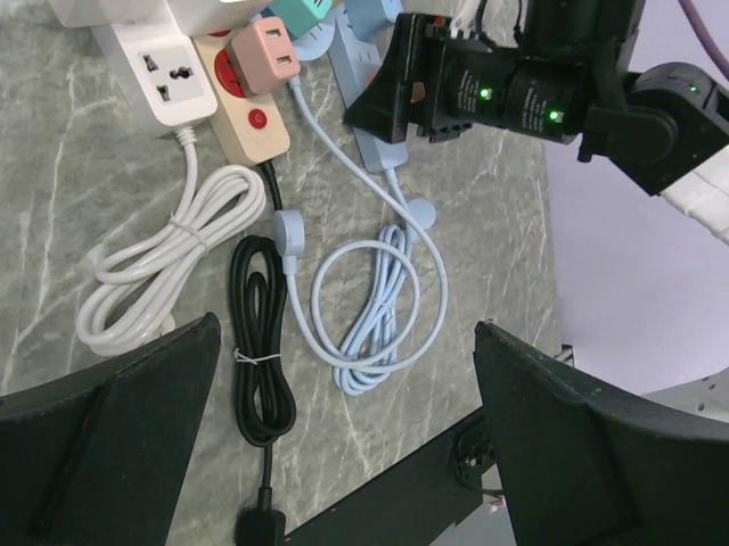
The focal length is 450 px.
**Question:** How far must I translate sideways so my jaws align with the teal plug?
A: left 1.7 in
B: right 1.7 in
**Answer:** A

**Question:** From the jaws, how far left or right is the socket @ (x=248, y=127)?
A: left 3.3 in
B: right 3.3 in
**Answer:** A

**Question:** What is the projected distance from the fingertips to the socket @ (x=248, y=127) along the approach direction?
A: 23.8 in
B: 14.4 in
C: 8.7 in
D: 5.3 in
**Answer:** C

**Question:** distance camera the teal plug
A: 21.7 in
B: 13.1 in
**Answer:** B

